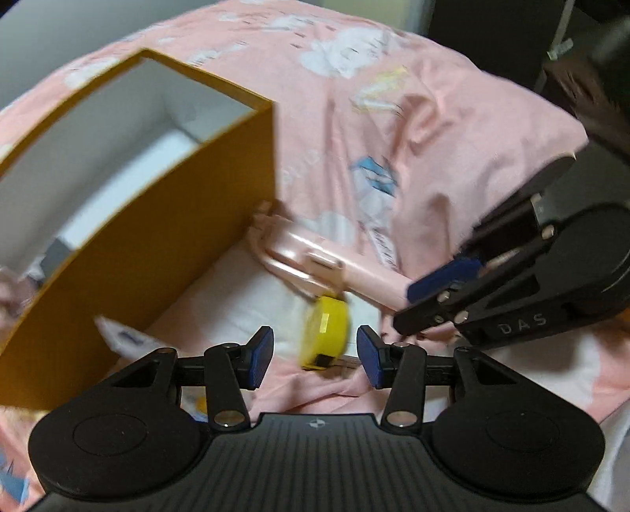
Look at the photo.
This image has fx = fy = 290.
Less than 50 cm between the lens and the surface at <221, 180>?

Yes

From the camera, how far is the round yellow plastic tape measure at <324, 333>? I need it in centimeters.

19.0 cm

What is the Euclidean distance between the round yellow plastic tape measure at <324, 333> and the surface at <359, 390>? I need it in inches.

2.2 in

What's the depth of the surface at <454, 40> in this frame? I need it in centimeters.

134.6 cm

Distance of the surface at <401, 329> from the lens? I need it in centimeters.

17.3 cm

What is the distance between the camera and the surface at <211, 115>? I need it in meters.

0.241 m

